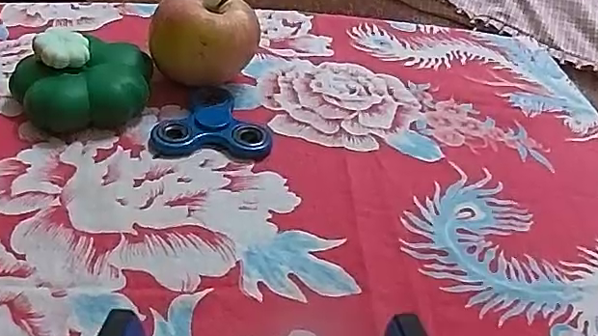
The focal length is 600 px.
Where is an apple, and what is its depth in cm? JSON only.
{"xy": [206, 32], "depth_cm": 36.6}
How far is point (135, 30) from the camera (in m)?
0.463
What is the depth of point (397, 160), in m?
0.370
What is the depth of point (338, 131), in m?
0.387
